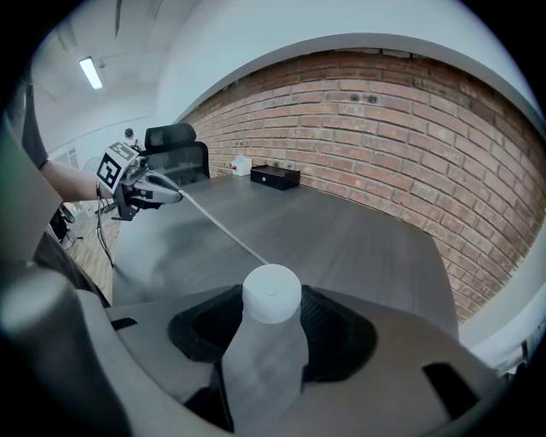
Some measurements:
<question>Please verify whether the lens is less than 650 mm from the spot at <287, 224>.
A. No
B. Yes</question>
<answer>B</answer>
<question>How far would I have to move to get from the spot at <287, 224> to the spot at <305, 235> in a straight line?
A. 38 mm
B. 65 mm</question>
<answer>B</answer>
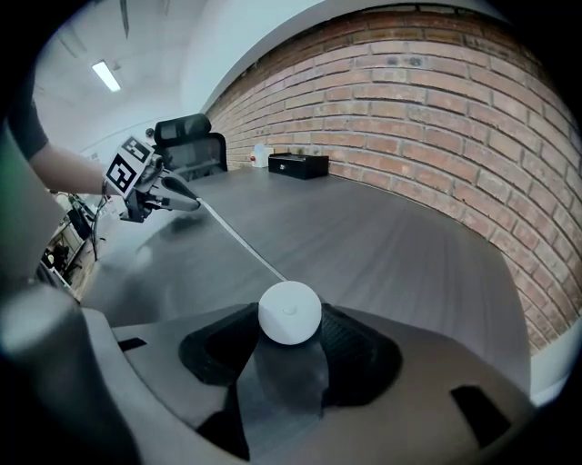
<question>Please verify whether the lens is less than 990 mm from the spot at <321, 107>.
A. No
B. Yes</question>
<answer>B</answer>
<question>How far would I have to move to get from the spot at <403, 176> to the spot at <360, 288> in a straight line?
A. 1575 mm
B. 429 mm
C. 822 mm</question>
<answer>B</answer>
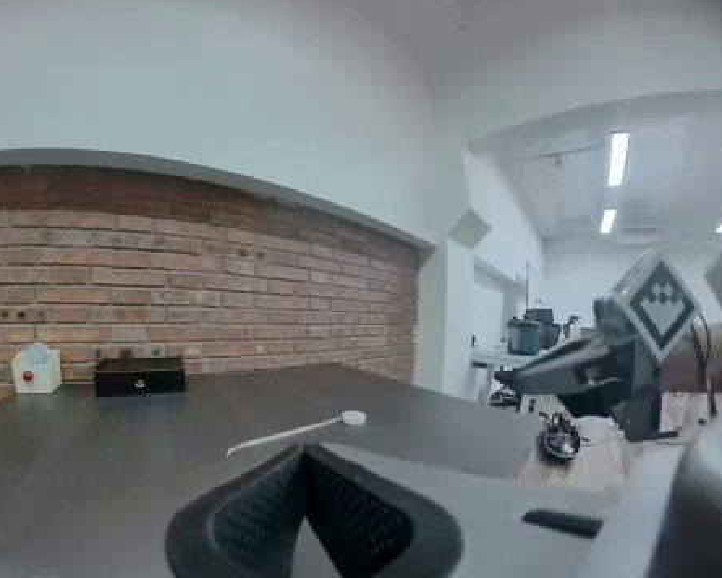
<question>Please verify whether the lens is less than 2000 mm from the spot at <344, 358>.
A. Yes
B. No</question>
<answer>A</answer>
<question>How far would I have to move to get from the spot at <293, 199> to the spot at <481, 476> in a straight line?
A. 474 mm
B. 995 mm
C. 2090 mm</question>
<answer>B</answer>
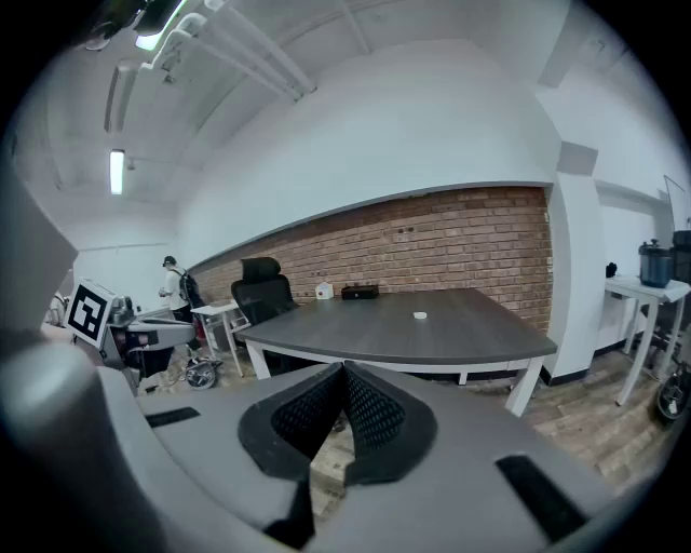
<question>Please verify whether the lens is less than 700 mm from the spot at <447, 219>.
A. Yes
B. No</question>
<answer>B</answer>
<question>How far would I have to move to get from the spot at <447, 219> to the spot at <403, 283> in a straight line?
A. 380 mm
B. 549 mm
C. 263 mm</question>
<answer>B</answer>
